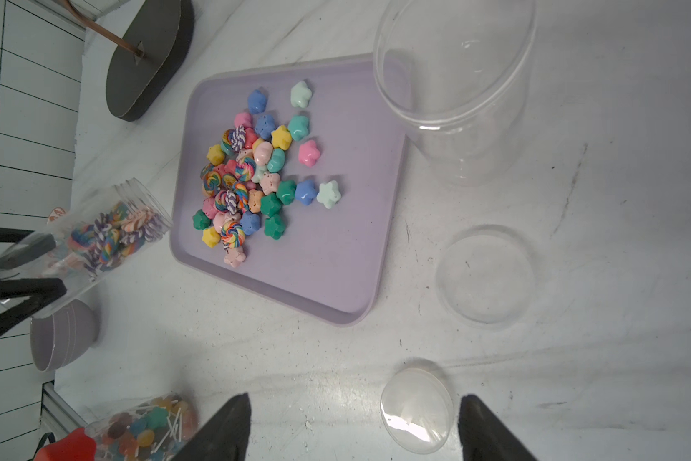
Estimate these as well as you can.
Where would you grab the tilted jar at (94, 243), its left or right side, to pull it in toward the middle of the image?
Right.
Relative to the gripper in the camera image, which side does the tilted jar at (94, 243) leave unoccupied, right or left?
Right.
